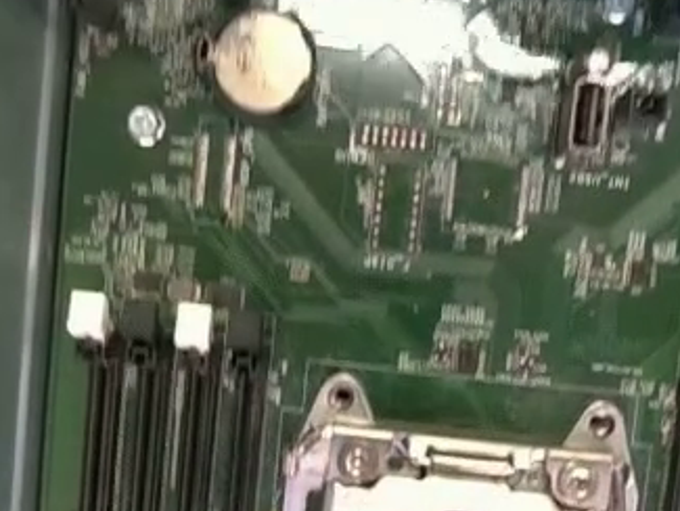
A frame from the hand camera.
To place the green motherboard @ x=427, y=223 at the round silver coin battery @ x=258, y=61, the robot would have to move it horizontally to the left in the image.
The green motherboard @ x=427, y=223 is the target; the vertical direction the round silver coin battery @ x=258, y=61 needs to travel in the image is down.
